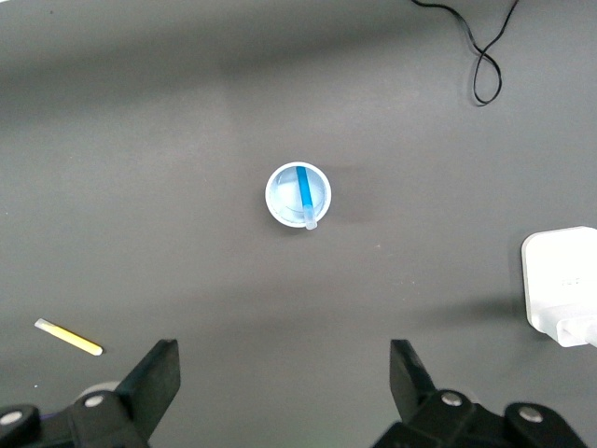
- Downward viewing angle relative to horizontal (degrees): 79
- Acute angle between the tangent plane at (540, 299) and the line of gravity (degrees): 86
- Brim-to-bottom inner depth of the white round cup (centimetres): 8.7
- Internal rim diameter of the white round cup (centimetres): 8.2
